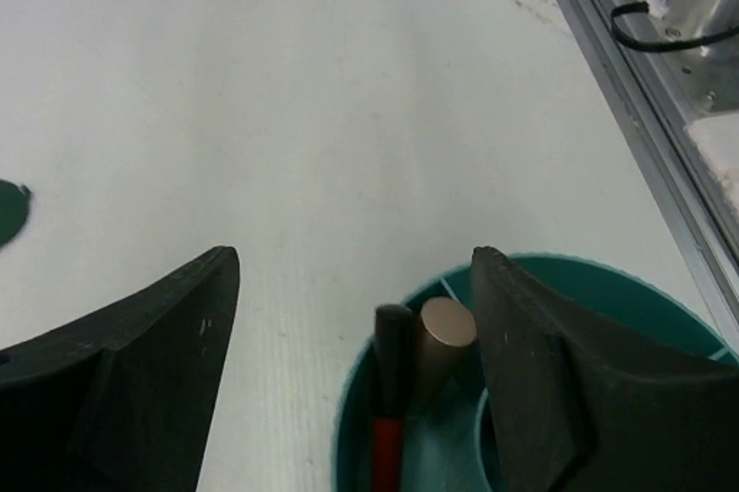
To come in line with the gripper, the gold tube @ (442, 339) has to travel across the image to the left.
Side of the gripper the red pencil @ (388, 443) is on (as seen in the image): right
